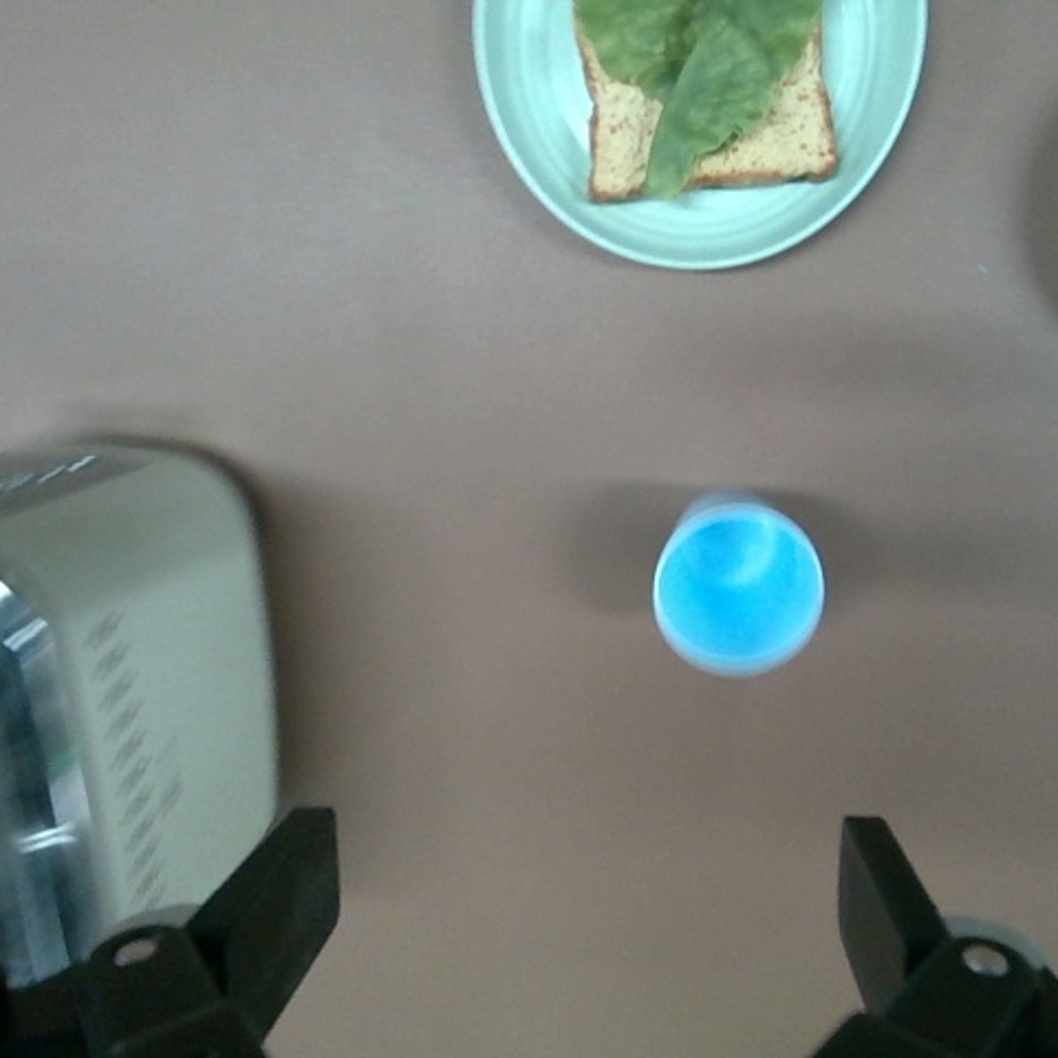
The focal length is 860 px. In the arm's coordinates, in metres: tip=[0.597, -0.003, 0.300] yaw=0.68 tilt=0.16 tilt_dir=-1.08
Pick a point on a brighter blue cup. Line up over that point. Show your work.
Brighter blue cup: at (737, 585)
Spot straight below the gripper: (641, 511)
Gap right in the image ~ 0.051 m
Gap up in the image ~ -0.040 m
Image right, in the arm's axes = (cos(yaw), sin(yaw)) = (cos(0.68), sin(0.68)) = (0.778, 0.629)
Image up, in the arm's axes = (-sin(yaw), cos(yaw)) = (-0.629, 0.778)
Move = gap right * image right + gap up * image up = 0.051 * (0.778, 0.629) + (-0.040) * (-0.629, 0.778) = (0.065, 0.001) m
New position = tip + move = (0.597, -0.003) + (0.065, 0.001) = (0.662, -0.002) m
Distance to move = sqrt(0.065**2 + 0.001**2) = 0.065 m
Lined up before moving (within 0.02 m)? 0.065 >= 0.02, so no
